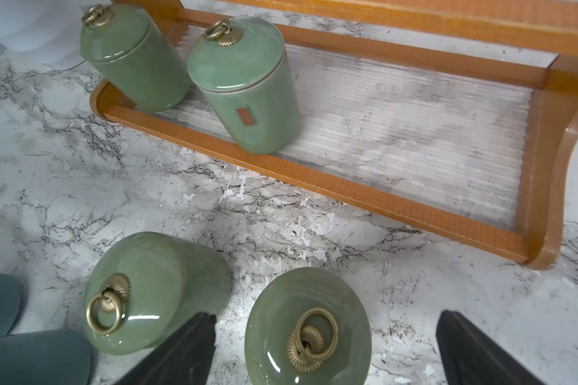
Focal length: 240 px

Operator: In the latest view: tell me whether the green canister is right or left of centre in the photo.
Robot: Left
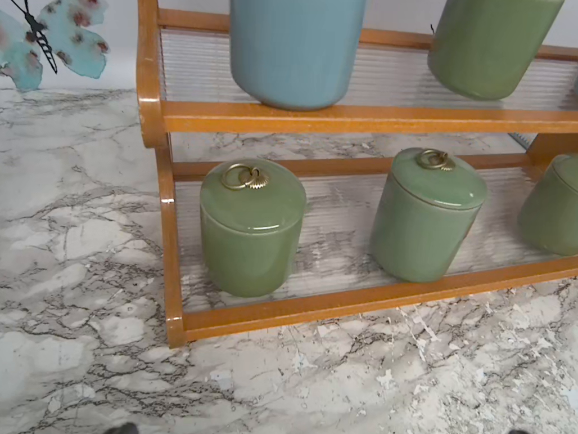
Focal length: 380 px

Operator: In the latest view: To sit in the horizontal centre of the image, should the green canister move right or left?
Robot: Left
